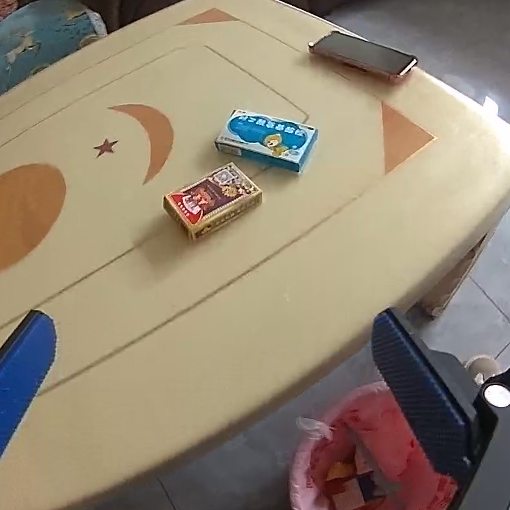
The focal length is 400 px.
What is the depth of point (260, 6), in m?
0.76
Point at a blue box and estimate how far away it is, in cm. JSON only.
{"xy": [266, 141], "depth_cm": 46.8}
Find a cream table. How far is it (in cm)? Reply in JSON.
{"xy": [100, 257], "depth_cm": 43.8}
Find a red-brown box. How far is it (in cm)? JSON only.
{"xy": [212, 200], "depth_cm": 42.5}
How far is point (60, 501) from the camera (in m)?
0.27
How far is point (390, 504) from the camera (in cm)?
48.2
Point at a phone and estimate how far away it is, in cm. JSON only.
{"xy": [364, 53], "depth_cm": 55.6}
